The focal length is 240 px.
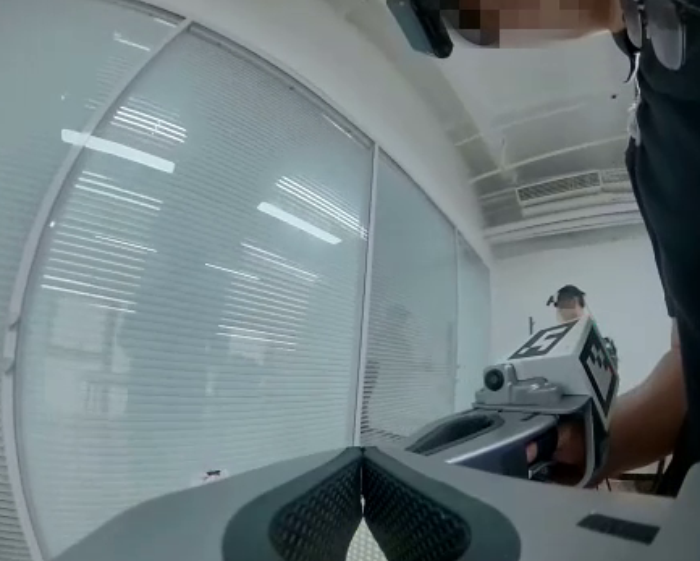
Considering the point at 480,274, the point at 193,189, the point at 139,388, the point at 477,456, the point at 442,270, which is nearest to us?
the point at 477,456

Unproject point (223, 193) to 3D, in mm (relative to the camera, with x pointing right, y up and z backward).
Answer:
(-375, 272, -692)

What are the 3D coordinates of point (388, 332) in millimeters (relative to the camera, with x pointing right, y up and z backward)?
(178, -234, -1081)

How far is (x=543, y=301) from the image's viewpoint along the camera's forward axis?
2119mm

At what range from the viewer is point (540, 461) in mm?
94

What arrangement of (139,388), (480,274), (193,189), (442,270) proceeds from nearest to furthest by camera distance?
(139,388) < (193,189) < (442,270) < (480,274)

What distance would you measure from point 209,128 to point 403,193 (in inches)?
39.99

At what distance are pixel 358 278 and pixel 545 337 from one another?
2.842 feet

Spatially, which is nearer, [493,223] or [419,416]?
[419,416]

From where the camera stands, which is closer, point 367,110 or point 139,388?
point 139,388

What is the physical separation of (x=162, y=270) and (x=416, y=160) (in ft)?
5.120

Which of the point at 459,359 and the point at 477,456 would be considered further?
the point at 459,359

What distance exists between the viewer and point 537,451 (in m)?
0.094

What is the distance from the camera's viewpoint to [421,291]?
133.5 cm

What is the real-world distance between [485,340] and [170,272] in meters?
2.429

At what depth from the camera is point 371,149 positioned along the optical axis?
1.247 metres

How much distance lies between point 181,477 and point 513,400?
0.766 metres

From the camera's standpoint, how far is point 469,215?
2157 mm

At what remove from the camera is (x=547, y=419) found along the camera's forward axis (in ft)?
0.328

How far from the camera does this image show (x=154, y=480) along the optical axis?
38.4 centimetres

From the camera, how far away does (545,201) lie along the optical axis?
6.488 feet

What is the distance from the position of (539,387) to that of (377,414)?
95.6 centimetres

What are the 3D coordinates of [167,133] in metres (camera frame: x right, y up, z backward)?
(-0.524, 0.450, -0.587)
